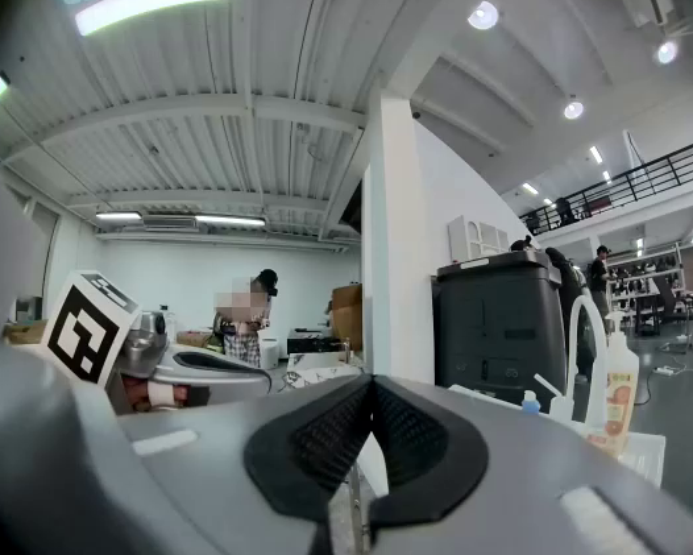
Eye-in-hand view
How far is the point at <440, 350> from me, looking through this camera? The depth is 89.3 centimetres.
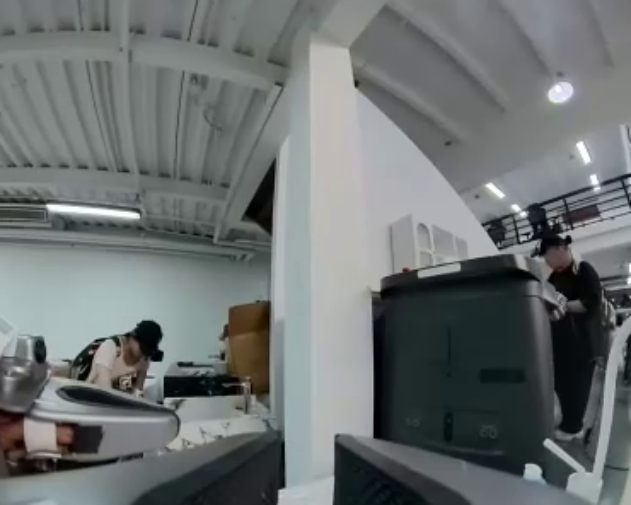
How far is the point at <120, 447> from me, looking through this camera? The depth is 10.7 centimetres.
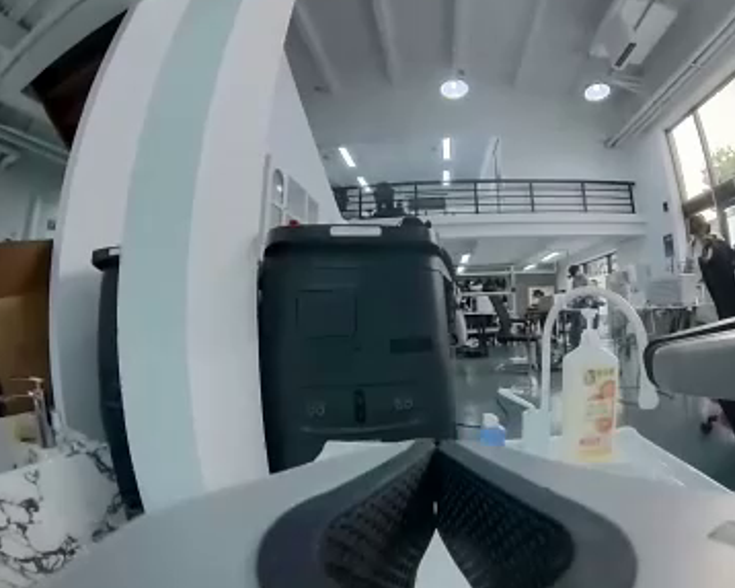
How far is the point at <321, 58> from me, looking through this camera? The depth is 462.0 centimetres.
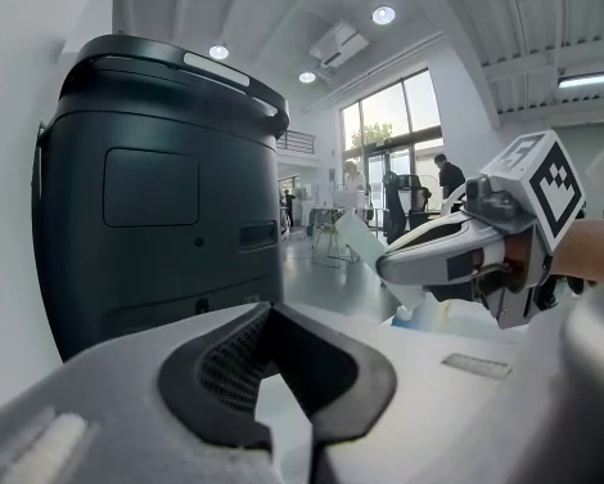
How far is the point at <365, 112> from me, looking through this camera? The depth is 508.1 centimetres.
